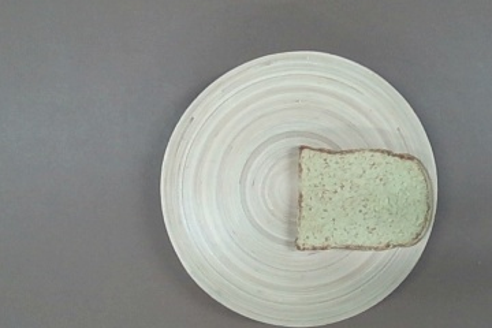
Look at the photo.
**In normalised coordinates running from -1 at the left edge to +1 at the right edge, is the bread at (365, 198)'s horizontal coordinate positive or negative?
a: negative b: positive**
b

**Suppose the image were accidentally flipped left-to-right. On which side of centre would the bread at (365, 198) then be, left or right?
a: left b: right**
a

